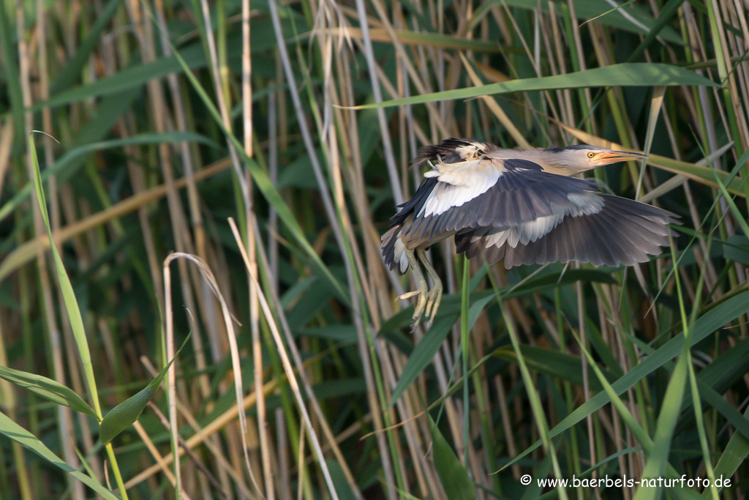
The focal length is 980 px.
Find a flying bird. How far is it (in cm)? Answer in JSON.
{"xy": [518, 212], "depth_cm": 79.8}
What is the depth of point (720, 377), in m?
0.908
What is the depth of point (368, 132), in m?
1.191
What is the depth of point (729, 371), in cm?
90.4
